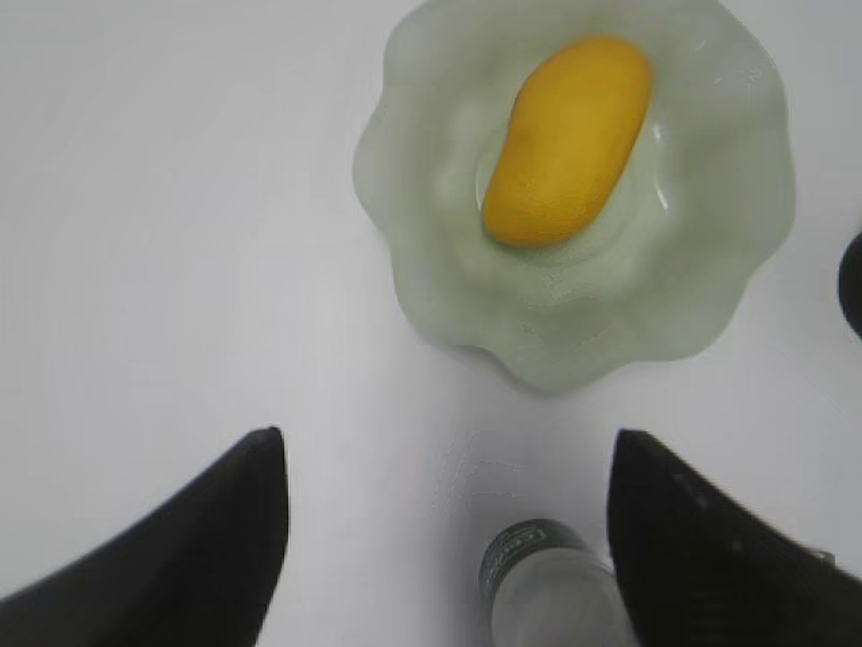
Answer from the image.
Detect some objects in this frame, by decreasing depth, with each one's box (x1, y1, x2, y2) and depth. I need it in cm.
black round object: [838, 235, 862, 337]; 35.7 cm
pale green bowl: [354, 0, 795, 391]; 34.2 cm
yellow mango: [482, 35, 653, 248]; 31.8 cm
clear plastic bottle: [479, 519, 638, 647]; 24.8 cm

